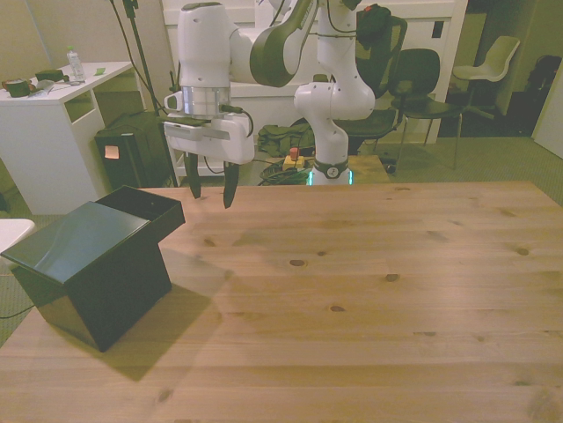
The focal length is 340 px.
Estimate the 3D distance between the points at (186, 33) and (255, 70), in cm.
12.4
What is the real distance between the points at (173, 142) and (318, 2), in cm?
40.1
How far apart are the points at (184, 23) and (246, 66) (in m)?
0.118
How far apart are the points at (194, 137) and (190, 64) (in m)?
0.129
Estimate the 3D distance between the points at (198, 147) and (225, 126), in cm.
8.6
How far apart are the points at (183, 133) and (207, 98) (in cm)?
10.9
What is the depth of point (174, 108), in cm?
62.8
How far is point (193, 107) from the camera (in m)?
0.586
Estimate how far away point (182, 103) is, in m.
0.601
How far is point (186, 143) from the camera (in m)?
0.661
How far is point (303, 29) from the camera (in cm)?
63.4
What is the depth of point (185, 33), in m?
0.545
